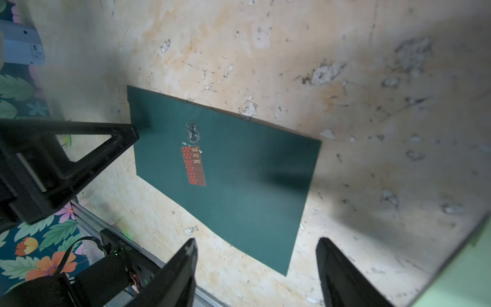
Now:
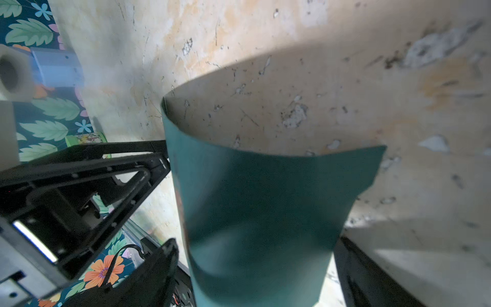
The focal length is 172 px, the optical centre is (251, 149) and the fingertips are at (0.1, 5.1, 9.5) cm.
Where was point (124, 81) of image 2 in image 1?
[96, 66]
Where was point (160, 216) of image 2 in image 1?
[126, 204]
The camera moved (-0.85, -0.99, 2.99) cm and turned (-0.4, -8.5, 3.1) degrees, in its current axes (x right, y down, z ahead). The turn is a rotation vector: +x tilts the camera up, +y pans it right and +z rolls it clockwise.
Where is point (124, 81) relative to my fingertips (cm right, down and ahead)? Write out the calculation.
Same point in image 1: (96, 66)
Lens distortion: small
Without the rotation = (96, 66) rotated by (0.4, 8.5, -3.1) degrees = (133, 81)
Parallax in x = 133 - 124 = 9 px, too small to triangulate
Estimated depth ≈ 21.5 cm
Right of the camera ≈ -16.0 cm
Down from the camera ≈ -7.9 cm
Offset = (right, down, depth) - fingertips = (-16.0, -7.9, 21.5) - (0.1, 5.1, 9.5) = (-16.1, -13.0, 12.0) cm
Between the fingers? no
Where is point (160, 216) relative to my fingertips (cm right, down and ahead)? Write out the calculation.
Same point in image 1: (126, 204)
Lens distortion: small, but non-square pixels can throw off triangulation
Estimated depth ≈ 25.9 cm
Right of the camera ≈ -13.8 cm
Down from the camera ≈ 9.4 cm
Offset = (right, down, depth) - fingertips = (-13.8, 9.4, 25.9) - (0.1, 5.1, 9.5) = (-13.9, 4.3, 16.4) cm
Between the fingers? no
